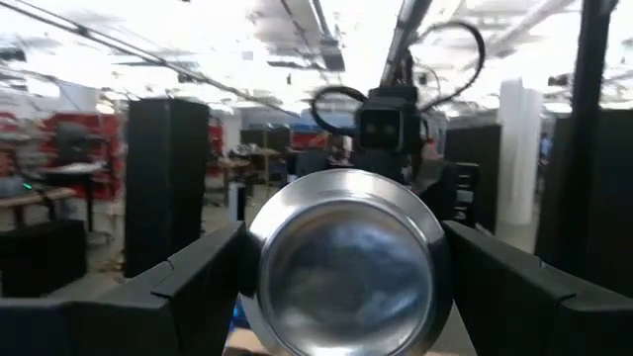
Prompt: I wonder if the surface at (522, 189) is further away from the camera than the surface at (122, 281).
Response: Yes.

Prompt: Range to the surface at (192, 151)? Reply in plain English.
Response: From the viewpoint of this photo, the surface at (192, 151) is 3.19 m away.

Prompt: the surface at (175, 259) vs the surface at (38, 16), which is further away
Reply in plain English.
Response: Between the surface at (175, 259) and the surface at (38, 16), the greater distance from the camera belongs to the surface at (38, 16).

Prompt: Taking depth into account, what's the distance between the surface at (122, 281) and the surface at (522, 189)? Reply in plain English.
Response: The distance separating the surface at (122, 281) and the surface at (522, 189) is roughly 5.20 m.

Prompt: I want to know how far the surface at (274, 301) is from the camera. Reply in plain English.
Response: The surface at (274, 301) appears at a camera distance of 0.09 m.

